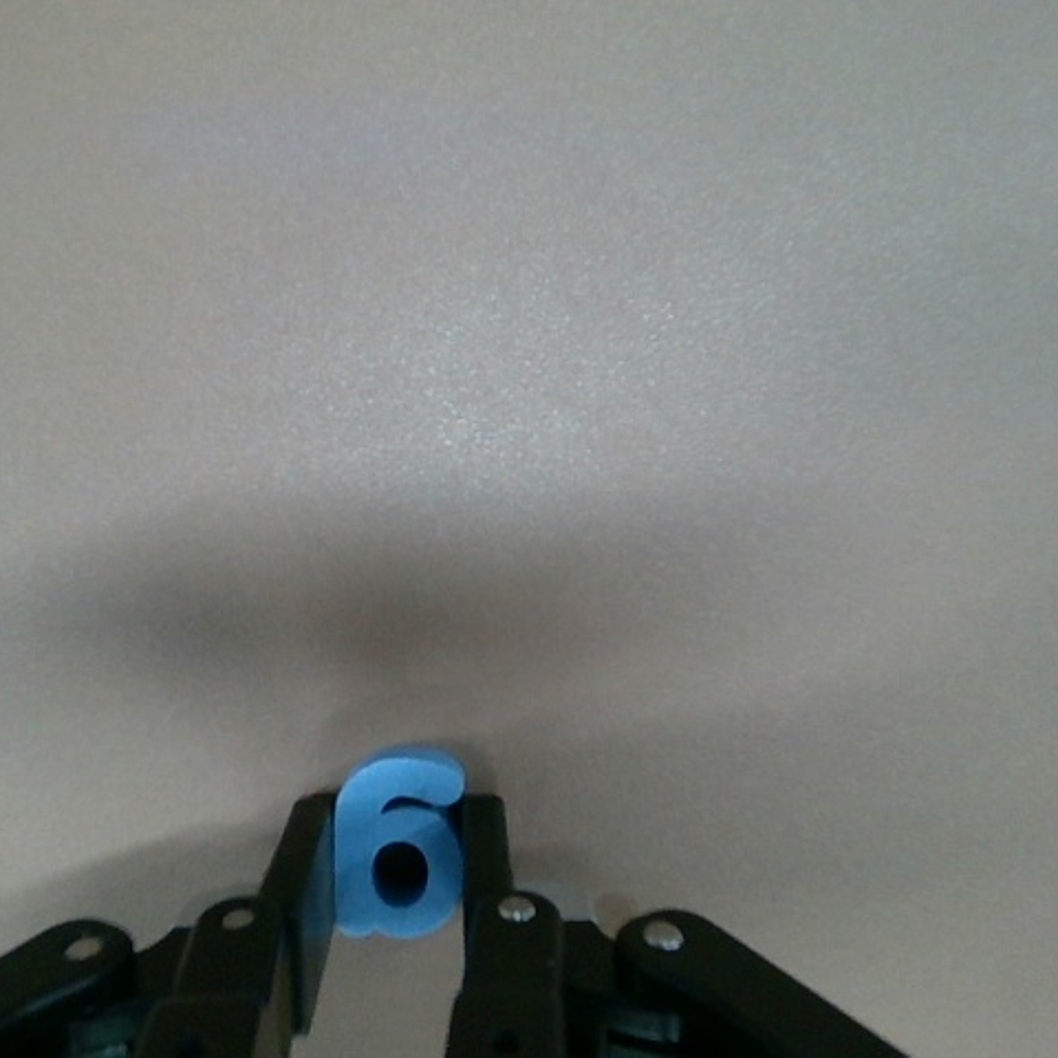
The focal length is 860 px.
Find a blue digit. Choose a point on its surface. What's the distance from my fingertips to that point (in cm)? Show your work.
Where the fingertips would meet: pixel (398, 843), depth ≈ 16.4 cm
Blue digit: pixel (397, 854), depth ≈ 15.3 cm
Ahead = object depth - fingertip depth = 15.3 - 16.4 = -1.1 cm
Right of the fingertips ≈ 0.1 cm
Down from the fingertips ≈ -0.2 cm
Total distance = √(ahead² + right² + down²) = √((-1.1)² + 0.1² + (-0.2)²) = 1.1 cm
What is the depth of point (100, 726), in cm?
15.4
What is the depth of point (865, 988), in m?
0.154
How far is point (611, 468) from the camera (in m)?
0.150
